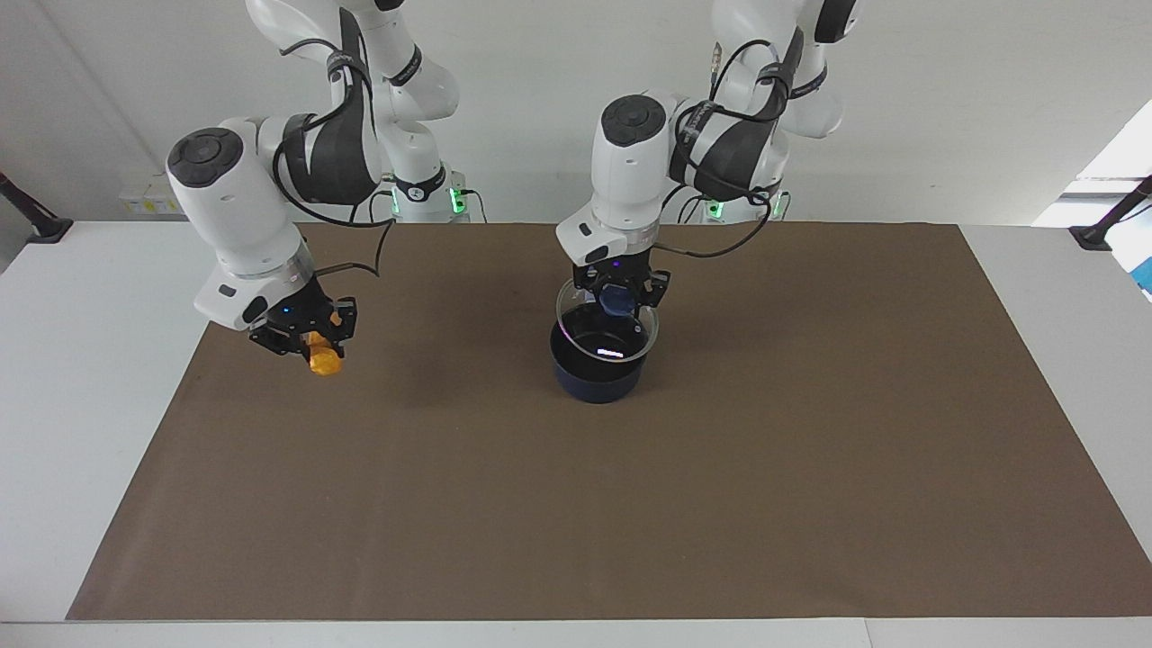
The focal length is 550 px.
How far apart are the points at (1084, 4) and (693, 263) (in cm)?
137.3
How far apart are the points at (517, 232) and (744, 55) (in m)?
0.630
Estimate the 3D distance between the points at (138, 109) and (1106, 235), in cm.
259.2
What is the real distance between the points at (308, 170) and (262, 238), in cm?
8.8
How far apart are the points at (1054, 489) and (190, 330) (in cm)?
154.8
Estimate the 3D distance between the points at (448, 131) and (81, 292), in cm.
104.9
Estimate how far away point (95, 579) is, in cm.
79.7
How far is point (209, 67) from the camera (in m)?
1.593
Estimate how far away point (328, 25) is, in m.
0.653
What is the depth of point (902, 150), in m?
1.861
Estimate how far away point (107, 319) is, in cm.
106.9
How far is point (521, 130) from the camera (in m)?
1.775
